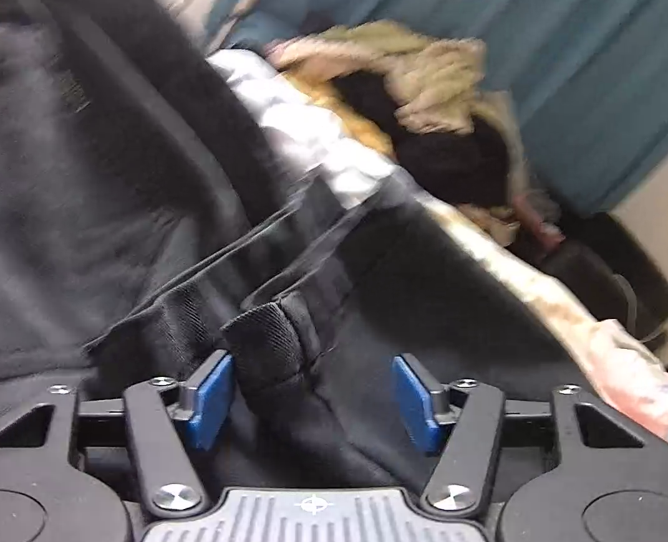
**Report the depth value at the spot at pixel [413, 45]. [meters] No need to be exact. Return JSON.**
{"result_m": 1.14}

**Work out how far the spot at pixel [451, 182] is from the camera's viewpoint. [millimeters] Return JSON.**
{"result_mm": 1047}

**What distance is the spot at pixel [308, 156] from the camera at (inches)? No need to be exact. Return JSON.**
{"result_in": 14}

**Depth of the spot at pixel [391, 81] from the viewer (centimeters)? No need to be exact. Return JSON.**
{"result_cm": 109}

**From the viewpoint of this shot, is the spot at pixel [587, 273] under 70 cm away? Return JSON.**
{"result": false}

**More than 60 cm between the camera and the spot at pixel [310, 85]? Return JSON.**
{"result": true}

